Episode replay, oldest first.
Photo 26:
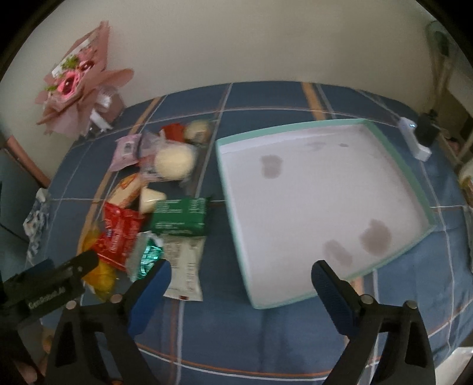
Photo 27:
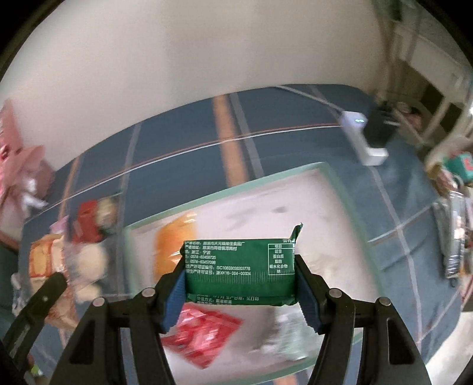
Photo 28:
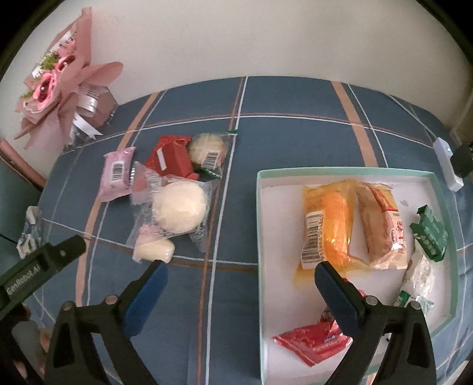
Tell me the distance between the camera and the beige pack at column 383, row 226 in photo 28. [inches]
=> Judging by eye, the beige pack at column 383, row 226 in photo 28 is 5 inches from the camera.
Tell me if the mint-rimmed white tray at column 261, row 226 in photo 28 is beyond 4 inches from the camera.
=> yes
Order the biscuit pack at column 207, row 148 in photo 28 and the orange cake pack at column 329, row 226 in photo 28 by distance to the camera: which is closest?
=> The biscuit pack at column 207, row 148 in photo 28 and the orange cake pack at column 329, row 226 in photo 28 differ in depth, and the closer of them is the orange cake pack.
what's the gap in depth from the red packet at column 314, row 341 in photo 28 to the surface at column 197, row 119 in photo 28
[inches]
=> The surface at column 197, row 119 in photo 28 is more remote from the camera than the red packet at column 314, row 341 in photo 28 by 7 inches.
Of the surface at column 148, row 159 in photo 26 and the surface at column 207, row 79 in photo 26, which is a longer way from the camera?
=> Checking the surface at column 148, row 159 in photo 26 against the surface at column 207, row 79 in photo 26, the farther from the camera turns out to be the surface at column 207, row 79 in photo 26.
